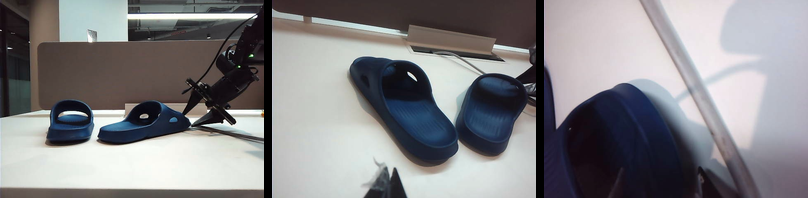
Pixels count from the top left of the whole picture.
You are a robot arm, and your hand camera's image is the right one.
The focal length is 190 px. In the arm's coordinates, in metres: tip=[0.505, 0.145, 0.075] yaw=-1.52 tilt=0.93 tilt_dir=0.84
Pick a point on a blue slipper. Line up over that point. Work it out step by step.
Blue slipper: pixel (626, 135)
Going straight down, the gripper lands at: (663, 170)
Error right in the picture ≈ -0.035 m
Error up in the picture ≈ 0.014 m
Picture right, in the arm's axes = (cos(yaw), sin(yaw)) = (cos(-1.52), sin(-1.52)) = (0.051, -0.999)
Picture up, in the arm's axes = (-sin(yaw), cos(yaw)) = (0.999, 0.051)
Move = error right * picture right + error up * picture up = -0.035 * (0.051, -0.999) + 0.014 * (0.999, 0.051) = (0.012, 0.036) m
Goal = tip + move = (0.505, 0.145) + (0.012, 0.036) = (0.517, 0.181) m
Length of the move = sqrt(0.012^2 + 0.036^2) = 0.038 m
Lined up to begin with (within 0.02 m)? 0.038 >= 0.02, so no
